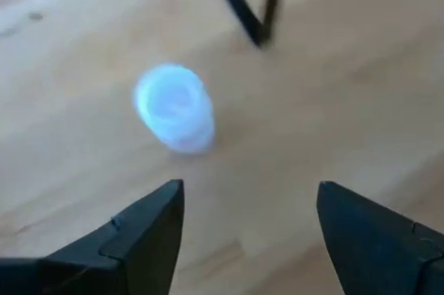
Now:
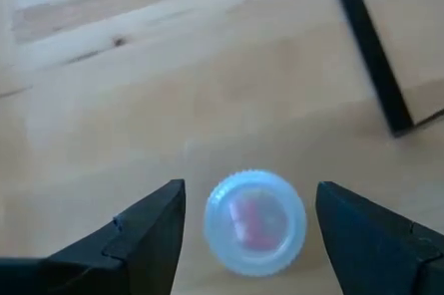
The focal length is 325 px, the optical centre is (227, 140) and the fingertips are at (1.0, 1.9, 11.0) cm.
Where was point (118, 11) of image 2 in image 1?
out of view
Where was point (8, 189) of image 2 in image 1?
out of view
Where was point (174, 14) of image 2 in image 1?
out of view
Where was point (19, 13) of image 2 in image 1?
out of view
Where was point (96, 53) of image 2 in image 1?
[16, 29]
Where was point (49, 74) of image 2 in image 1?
out of view
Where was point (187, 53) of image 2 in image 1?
[94, 17]
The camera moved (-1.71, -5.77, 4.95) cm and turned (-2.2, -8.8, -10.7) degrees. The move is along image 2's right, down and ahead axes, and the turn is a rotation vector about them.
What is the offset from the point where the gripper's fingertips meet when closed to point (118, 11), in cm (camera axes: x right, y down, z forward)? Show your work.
Match in image 1: out of view, so can't triangulate
Depth ≈ 18.6 cm
Right of the camera = (x - centre x) * depth / focal length = (118 - 227) * 18.6 / 325 = -6.2 cm
Down from the camera = (y - centre y) * depth / focal length = (11 - 140) * 18.6 / 325 = -7.4 cm
From the fingertips = (right, down, depth) - fingertips = (-6.2, -7.4, 18.6) - (1.0, 1.9, 11.0) = (-7.2, -9.3, 7.6) cm
Between the fingers? no
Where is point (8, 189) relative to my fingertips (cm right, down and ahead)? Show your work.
Match in image 1: out of view, so can't triangulate
Depth ≈ 17.5 cm
Right of the camera ≈ -12.0 cm
Down from the camera ≈ 2.7 cm
From the fingertips = (right, down, depth) - fingertips = (-12.0, 2.7, 17.5) - (1.0, 1.9, 11.0) = (-13.0, 0.8, 6.5) cm
Between the fingers? no
